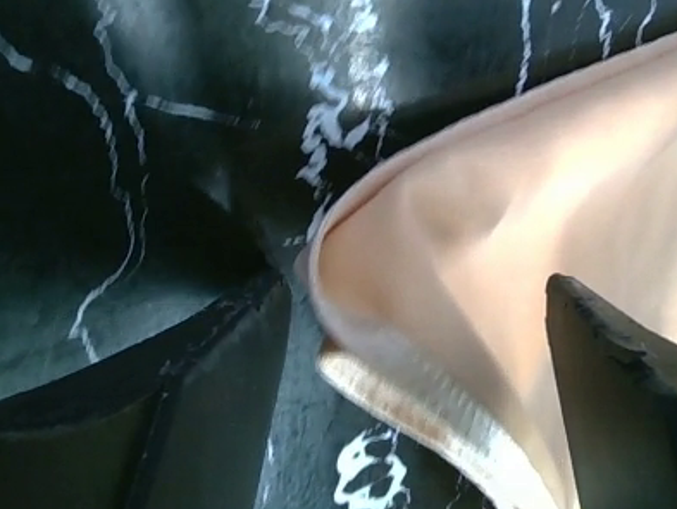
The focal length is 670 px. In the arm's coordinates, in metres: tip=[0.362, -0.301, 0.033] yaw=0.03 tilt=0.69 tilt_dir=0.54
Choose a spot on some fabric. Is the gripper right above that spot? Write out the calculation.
Fabric: pixel (670, 175)
Spot straight below the gripper: (399, 270)
Offset right in the picture ~ 0.111 m
Offset up in the picture ~ -0.012 m (as if seen from straight overhead; perspective puts the point's pixel above the landing spot)
Picture right, in the arm's axes = (cos(yaw), sin(yaw)) = (cos(0.03), sin(0.03)) = (1.000, 0.030)
Picture up, in the arm's axes = (-sin(yaw), cos(yaw)) = (-0.030, 1.000)
Move = offset right * picture right + offset up * picture up = 0.111 * (1.000, 0.030) + (-0.012) * (-0.030, 1.000) = (0.111, -0.009) m
Target = tip + move = (0.362, -0.301) + (0.111, -0.009) = (0.473, -0.310) m
Distance to move = sqrt(0.111**2 + (-0.009)**2) = 0.111 m
Lined up (within 0.02 m)? 0.111 >= 0.02, so no
